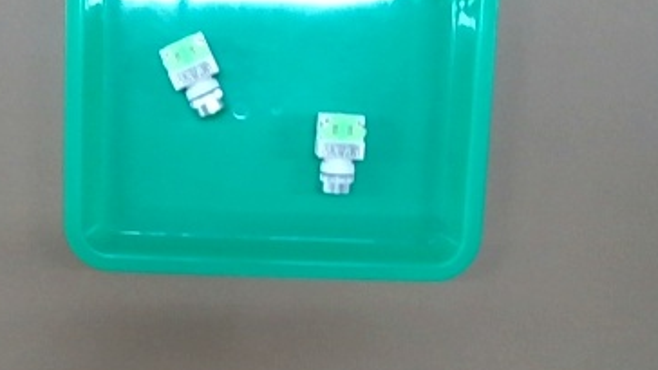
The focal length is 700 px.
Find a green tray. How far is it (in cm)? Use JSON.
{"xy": [261, 217], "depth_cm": 58.1}
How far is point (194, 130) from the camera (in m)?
0.57
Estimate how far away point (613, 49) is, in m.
0.57
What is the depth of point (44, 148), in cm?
57.3
